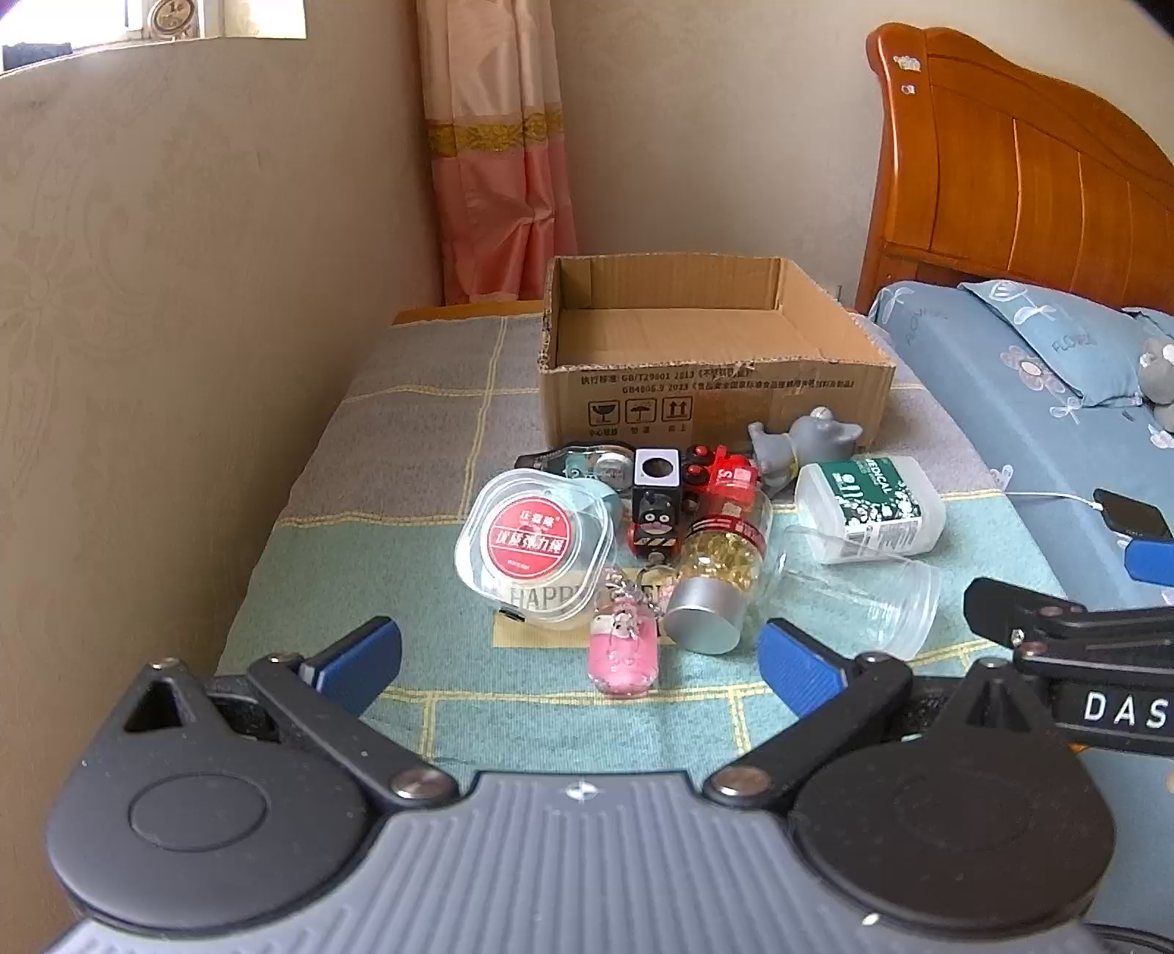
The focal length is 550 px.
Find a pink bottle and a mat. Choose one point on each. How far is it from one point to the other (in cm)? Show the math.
Pink bottle: pixel (624, 652), depth ≈ 24.7 cm
Mat: pixel (379, 565), depth ≈ 31.5 cm
Difference in the image plane ≈ 14.6 cm
Depth difference = 31.5 - 24.7 = 6.8 cm
Distance = √(difference in the image plane² + depth difference²) = √(14.6² + 6.8²) = 16.1 cm
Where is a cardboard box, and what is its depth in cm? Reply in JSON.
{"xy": [715, 396], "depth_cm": 34.2}
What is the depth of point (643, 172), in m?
1.025
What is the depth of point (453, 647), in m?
0.275
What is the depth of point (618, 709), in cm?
24.7
